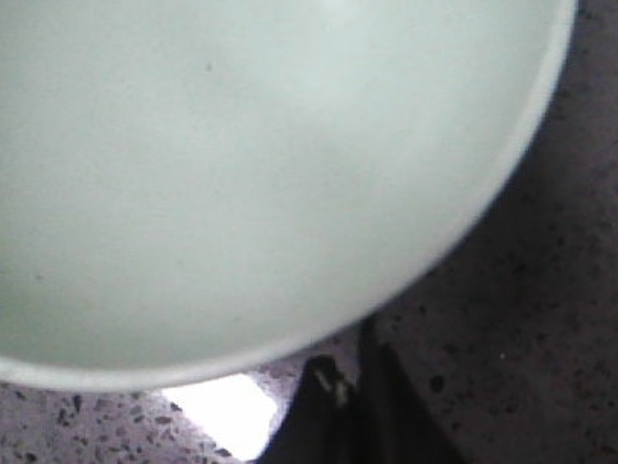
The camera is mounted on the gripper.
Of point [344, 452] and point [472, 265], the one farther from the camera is point [472, 265].
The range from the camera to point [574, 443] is 15.0cm.
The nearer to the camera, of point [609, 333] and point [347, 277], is point [347, 277].
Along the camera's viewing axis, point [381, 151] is 14.7cm out.
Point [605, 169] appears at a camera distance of 15.8cm.
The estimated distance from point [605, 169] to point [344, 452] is 9.9cm.
